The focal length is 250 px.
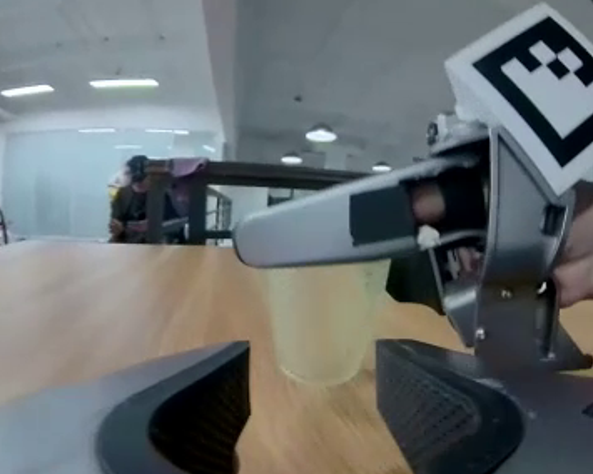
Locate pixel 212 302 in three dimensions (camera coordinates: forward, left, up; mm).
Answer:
(340, 116, -93)

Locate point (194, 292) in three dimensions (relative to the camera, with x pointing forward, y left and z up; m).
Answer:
(0.370, 0.155, -0.086)

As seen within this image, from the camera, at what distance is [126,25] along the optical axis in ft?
9.222

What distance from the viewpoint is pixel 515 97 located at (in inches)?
3.15

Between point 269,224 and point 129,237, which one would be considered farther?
point 129,237

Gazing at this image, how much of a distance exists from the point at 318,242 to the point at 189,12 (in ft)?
14.870

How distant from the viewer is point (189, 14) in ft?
9.199

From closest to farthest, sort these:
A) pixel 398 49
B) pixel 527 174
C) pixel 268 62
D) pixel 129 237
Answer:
pixel 527 174, pixel 129 237, pixel 398 49, pixel 268 62

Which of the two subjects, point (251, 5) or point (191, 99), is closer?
point (251, 5)

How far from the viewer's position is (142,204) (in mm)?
1791

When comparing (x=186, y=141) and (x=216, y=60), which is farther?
(x=186, y=141)

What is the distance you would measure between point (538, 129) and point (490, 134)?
2.3cm

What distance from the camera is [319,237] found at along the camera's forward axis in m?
0.112

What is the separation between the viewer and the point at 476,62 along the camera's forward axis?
87mm

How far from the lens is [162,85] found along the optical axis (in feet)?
14.865

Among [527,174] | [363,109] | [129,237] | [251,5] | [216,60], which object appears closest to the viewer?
[527,174]

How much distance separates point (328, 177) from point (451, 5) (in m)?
3.328

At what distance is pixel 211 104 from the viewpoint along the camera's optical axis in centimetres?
521.2

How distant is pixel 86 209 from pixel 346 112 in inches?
231.46

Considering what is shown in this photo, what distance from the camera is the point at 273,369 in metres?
0.207

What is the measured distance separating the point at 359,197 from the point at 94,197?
5939mm

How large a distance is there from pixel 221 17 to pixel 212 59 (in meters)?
0.611

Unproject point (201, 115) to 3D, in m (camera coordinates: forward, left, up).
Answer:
(5.087, 2.155, 2.677)
